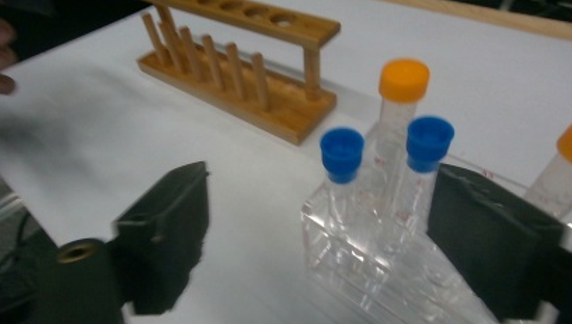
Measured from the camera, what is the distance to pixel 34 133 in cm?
31.5

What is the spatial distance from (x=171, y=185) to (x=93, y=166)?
9.80 inches

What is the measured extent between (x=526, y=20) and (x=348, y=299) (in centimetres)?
48.7

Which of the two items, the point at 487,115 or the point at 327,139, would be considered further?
the point at 487,115

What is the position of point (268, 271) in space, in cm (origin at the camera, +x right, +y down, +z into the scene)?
(-1.2, 7.3, 20.2)

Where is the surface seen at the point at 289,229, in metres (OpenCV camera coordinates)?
(0.003, 0.049, 0.222)

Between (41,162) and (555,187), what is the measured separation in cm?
37.7

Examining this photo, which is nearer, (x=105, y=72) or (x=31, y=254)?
(x=31, y=254)

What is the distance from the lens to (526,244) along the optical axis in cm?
6.2

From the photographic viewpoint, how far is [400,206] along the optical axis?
15.1 cm

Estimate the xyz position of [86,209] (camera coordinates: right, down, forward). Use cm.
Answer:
(-16.2, 3.9, 24.6)

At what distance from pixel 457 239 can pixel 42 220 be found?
0.291 meters

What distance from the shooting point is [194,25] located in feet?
1.477

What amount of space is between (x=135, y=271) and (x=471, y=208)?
0.268 feet

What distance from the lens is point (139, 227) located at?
0.062 metres

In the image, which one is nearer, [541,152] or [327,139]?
[327,139]

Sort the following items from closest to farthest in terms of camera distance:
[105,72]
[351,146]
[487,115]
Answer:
[351,146], [487,115], [105,72]

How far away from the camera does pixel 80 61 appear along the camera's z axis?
40.8 cm

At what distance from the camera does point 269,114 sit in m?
0.286

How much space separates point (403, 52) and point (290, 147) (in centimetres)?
20.2

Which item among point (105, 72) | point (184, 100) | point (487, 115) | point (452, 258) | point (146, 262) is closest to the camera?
point (146, 262)

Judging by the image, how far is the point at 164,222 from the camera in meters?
0.064

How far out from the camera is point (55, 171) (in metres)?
0.277
